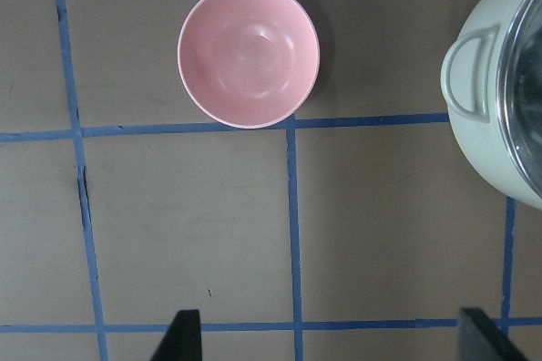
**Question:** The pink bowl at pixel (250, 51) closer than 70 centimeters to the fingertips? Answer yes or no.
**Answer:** Yes.

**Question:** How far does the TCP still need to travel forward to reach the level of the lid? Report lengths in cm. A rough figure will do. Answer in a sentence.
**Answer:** It's 26 centimeters.

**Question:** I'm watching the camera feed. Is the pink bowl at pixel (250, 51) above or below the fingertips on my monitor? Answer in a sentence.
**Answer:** The pink bowl at pixel (250, 51) appears above the fingertips in the picture.

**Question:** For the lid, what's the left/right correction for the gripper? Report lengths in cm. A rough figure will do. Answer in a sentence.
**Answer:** My estimate is 23 centimeters right.

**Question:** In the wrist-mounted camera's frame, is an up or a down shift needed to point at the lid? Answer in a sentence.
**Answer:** It has to go up to point at the lid.

